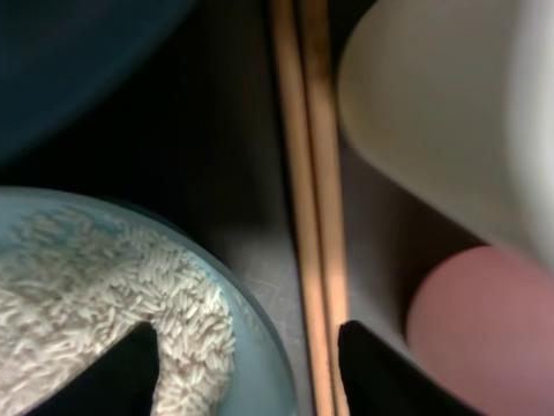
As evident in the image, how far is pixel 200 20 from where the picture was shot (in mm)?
105

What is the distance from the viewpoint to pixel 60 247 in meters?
0.107

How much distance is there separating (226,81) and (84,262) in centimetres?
7.0

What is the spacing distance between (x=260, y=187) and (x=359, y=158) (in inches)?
1.34

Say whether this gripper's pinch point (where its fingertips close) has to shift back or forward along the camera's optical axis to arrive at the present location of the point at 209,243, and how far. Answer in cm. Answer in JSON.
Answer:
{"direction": "forward", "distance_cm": 2.7}

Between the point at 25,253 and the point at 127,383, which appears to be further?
the point at 25,253

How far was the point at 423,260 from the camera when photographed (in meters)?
0.141

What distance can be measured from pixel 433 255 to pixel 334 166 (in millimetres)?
53

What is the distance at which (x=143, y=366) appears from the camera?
0.257 ft

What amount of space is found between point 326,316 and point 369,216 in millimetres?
39

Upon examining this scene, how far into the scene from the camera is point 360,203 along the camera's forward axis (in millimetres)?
130

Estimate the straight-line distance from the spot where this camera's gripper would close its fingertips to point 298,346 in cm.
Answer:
5.1

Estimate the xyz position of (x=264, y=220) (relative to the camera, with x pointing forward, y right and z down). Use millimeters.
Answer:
(124, -4, 4)

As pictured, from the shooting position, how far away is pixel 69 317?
11.4 cm

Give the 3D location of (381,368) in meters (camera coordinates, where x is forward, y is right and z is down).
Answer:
(0.069, 0.019, 0.029)

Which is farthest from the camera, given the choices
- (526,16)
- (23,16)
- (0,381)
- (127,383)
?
(0,381)

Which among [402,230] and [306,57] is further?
[402,230]

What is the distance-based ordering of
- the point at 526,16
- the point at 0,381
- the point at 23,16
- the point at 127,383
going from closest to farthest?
the point at 526,16 → the point at 127,383 → the point at 23,16 → the point at 0,381

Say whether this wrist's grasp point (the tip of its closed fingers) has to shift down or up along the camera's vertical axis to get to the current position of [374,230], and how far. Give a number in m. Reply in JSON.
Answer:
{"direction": "up", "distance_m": 0.026}

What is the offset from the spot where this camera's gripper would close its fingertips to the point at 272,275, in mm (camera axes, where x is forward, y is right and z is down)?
(35, 8, -11)

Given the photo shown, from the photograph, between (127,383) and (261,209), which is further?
(261,209)

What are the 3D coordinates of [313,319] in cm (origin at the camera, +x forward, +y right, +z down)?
(13.6, 1.3, 4.0)

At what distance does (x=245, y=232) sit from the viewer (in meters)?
0.124

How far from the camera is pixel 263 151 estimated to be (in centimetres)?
11.8

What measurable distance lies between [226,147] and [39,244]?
2.49 inches

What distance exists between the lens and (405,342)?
148 mm

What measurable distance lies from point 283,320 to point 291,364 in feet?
0.065
